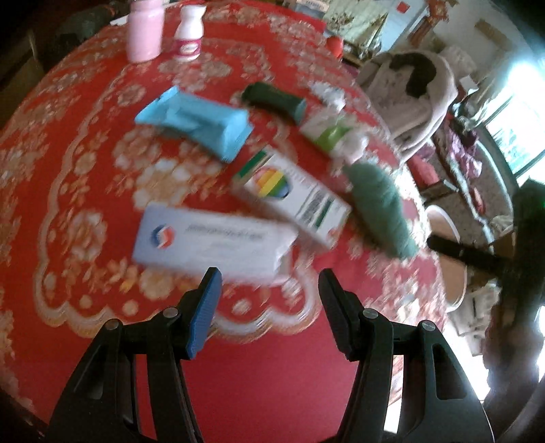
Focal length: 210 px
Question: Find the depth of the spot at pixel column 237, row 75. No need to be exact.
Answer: 0.28 m

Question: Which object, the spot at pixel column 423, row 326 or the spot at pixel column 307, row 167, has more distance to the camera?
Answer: The spot at pixel column 307, row 167

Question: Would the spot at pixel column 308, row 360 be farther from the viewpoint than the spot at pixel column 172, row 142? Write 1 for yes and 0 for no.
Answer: 0

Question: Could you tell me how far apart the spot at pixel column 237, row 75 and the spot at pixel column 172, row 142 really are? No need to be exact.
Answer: 0.19 m

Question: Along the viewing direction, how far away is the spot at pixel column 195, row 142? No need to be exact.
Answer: 0.20 m

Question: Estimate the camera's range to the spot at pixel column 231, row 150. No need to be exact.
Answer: 0.19 m

